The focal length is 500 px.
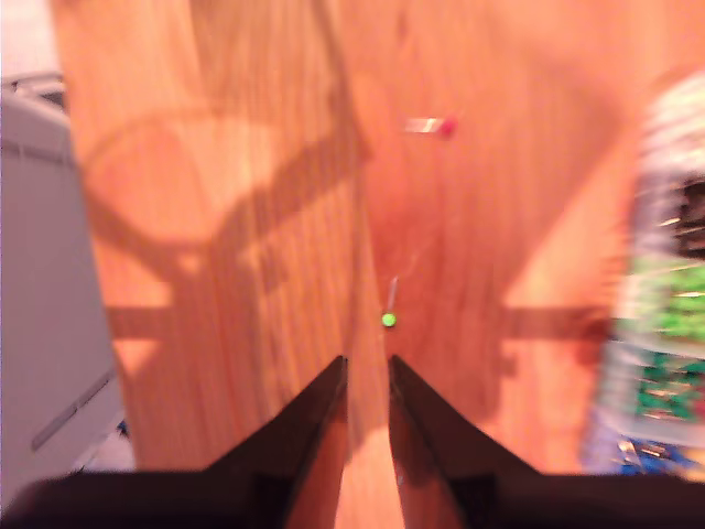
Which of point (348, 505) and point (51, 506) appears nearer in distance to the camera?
point (51, 506)

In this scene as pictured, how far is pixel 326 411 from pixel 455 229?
3.03 inches

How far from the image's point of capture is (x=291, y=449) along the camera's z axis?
85 mm

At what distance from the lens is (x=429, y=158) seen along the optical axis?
5.97 inches

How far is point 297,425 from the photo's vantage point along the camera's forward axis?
0.093m

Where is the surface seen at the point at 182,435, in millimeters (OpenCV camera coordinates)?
(-58, 55, 163)

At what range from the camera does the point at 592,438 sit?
0.510ft

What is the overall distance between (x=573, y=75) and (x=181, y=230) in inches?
5.01

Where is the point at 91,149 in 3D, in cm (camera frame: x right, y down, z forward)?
(-8.2, -3.6, 15.3)

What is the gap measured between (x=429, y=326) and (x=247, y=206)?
68 millimetres

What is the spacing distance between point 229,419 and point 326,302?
0.050 metres

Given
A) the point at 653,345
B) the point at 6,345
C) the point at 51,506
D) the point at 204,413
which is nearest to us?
the point at 51,506

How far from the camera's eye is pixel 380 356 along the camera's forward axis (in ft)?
0.520

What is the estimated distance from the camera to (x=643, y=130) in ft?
0.491

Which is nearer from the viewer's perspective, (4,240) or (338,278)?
(338,278)

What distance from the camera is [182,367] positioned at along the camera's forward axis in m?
0.160

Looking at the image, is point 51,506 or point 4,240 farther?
point 4,240

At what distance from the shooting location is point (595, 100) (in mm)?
149

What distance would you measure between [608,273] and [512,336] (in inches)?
1.37

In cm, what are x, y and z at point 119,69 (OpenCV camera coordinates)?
(-7.2, -5.9, 15.0)

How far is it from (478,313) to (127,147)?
0.120 metres

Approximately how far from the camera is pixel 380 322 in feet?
0.516

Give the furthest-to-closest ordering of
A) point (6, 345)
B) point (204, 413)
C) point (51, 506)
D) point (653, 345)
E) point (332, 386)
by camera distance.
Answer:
point (6, 345) → point (204, 413) → point (653, 345) → point (332, 386) → point (51, 506)
